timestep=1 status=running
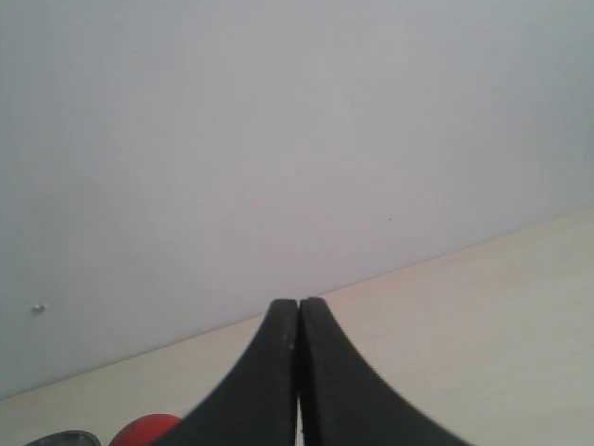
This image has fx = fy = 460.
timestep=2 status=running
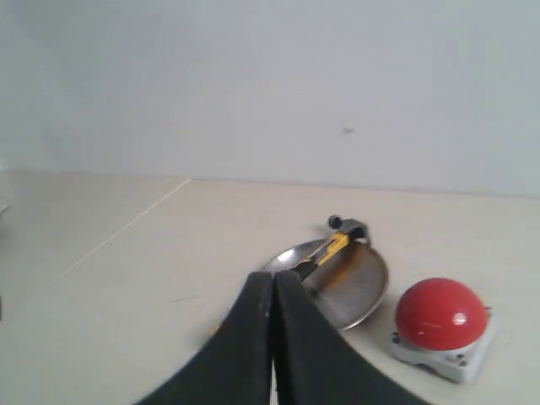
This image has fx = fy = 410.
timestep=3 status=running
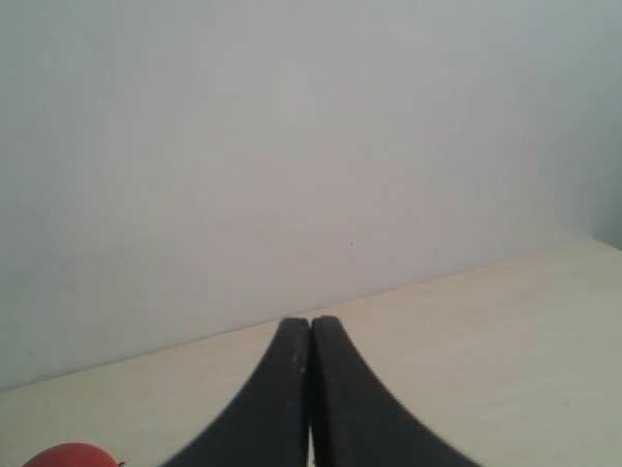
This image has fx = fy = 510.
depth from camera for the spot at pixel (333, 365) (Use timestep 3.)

9.3 cm

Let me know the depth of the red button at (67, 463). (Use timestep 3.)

39.9 cm

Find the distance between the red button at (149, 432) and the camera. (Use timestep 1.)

41.5 cm

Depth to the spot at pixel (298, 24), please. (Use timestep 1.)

56.4 cm

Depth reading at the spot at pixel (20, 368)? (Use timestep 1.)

71.9 cm

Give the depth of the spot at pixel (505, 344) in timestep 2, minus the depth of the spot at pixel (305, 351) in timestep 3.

33.7 cm

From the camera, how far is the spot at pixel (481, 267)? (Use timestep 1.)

62.7 cm

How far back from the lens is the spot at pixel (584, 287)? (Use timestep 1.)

51.8 cm

